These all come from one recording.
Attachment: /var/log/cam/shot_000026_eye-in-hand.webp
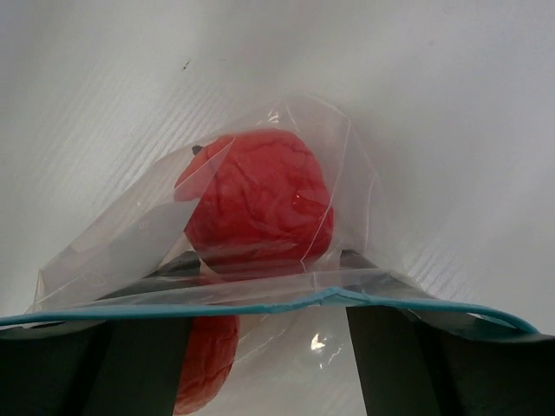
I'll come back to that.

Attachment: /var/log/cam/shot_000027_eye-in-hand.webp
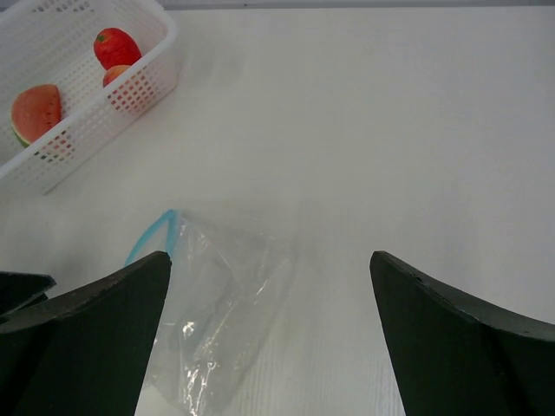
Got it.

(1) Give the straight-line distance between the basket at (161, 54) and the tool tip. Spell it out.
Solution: Forty centimetres
